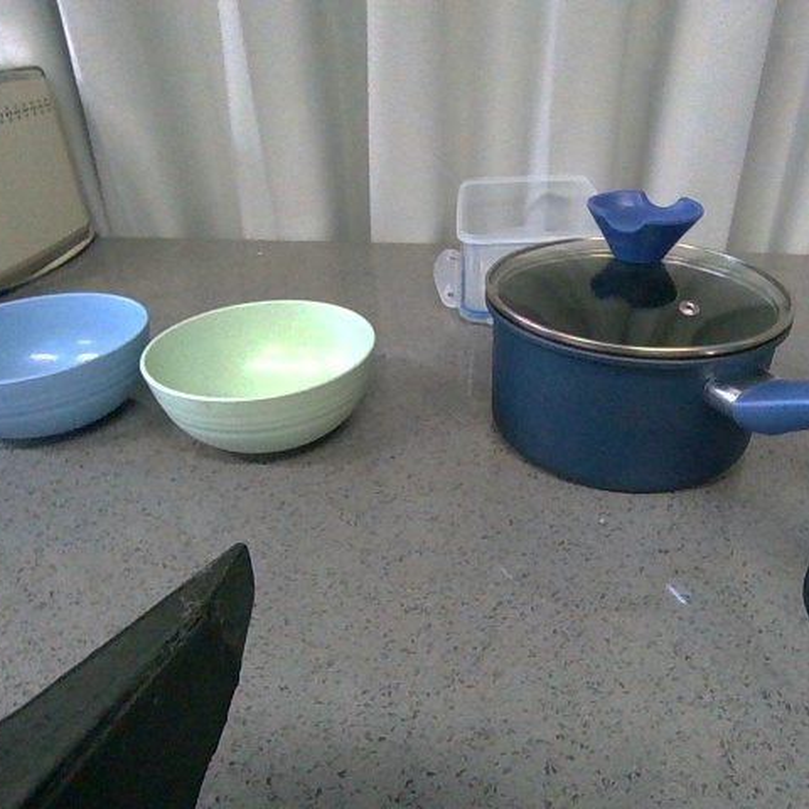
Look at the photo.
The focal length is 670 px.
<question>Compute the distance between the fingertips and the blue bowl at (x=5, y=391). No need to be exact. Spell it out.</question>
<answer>three hundred sixty-three millimetres</answer>
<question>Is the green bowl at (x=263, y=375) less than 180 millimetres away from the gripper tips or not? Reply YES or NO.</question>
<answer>NO</answer>
